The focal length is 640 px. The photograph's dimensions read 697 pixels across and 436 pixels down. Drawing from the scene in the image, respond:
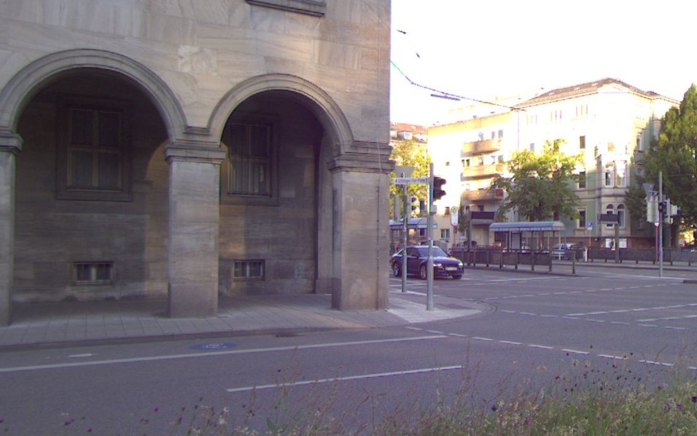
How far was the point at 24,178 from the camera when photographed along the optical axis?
15974 mm

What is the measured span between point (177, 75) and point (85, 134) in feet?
13.6

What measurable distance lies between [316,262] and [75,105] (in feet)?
22.7

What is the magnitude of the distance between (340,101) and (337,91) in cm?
23

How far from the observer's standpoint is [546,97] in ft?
217

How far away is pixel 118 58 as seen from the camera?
13391mm

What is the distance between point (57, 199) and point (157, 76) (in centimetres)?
452

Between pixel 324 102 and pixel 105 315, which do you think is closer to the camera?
pixel 105 315

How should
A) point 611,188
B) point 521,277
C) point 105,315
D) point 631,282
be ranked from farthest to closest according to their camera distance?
point 611,188 → point 521,277 → point 631,282 → point 105,315

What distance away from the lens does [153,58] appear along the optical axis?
13.6 m

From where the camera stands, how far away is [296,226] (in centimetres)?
1818

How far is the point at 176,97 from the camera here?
13792 mm

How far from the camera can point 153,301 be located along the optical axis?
15.2 m

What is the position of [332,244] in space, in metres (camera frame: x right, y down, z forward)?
(-0.35, 0.60, 15.26)

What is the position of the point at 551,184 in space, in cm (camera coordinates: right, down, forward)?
(1943, -308, 5900)

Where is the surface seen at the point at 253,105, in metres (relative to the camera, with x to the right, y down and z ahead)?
(-2.47, -2.91, 17.84)

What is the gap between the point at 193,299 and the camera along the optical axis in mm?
13742

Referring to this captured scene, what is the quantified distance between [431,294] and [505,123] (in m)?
56.0

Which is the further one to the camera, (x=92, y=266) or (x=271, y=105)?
(x=271, y=105)

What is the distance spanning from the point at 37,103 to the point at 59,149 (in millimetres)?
1085

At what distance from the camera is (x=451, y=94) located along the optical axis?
31.9 metres

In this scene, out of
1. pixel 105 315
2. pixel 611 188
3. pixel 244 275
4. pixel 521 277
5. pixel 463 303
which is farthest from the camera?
pixel 611 188

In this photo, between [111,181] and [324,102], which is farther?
[111,181]
